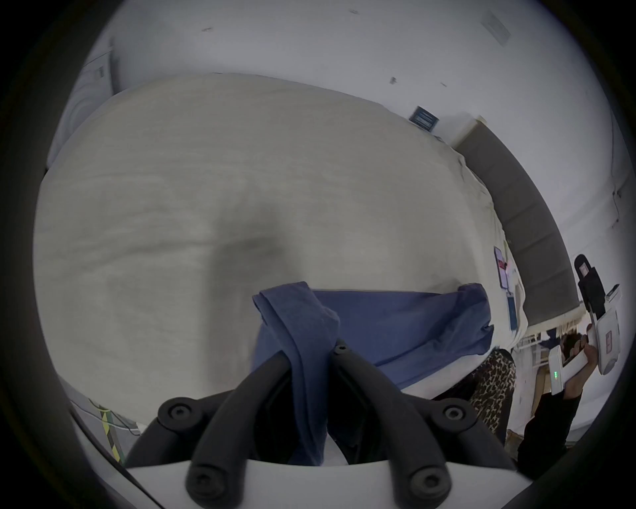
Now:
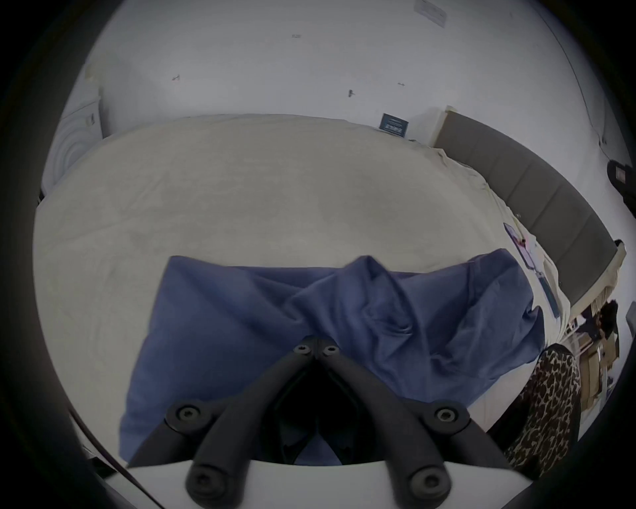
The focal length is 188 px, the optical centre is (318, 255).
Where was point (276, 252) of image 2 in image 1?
[366, 278]
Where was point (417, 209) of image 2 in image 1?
[437, 239]
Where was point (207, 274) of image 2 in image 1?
[338, 297]
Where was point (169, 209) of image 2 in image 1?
[278, 232]
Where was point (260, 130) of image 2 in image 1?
[317, 122]
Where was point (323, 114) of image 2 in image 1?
[360, 94]
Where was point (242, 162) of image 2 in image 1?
[322, 178]
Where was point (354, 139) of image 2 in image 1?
[395, 144]
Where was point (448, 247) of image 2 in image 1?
[449, 272]
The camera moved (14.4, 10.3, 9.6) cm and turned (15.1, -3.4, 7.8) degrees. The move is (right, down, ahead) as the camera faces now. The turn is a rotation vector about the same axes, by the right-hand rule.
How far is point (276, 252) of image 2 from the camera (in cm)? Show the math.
Match in image 1: (366, 278)
Lens distortion: small
Corrected for the turn = (366, 278) rotated by (-15.1, 3.4, -7.8) degrees = (388, 324)
Shift in x = 388 - 276 = 112 px
Pixels from centre = 388 - 318 = 70 px
Depth = (focal length * move right - pixels from centre * move ahead) / shift = (188 * 14.4 - 70 * 9.6) / 112 = (2707.2 - 672) / 112 = 2035.2 / 112 = 18.2 cm
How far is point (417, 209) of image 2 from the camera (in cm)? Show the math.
Match in image 1: (437, 239)
Lens distortion: too large to triangulate
Depth ≈ 29.0 cm
